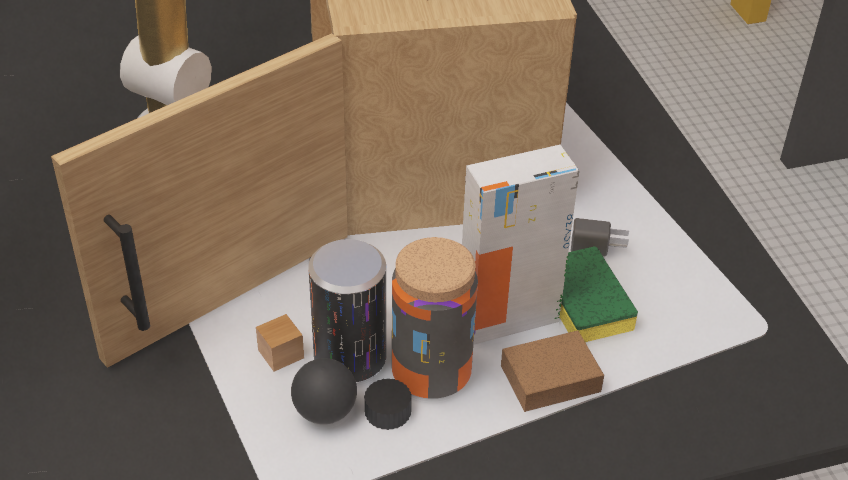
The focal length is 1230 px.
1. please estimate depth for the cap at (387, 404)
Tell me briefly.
Looking through the camera, the cap at (387, 404) is about 1059mm away.
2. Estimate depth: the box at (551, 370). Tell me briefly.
From the lens, the box at (551, 370) is about 1085mm away.
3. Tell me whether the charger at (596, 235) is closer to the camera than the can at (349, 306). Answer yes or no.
No.
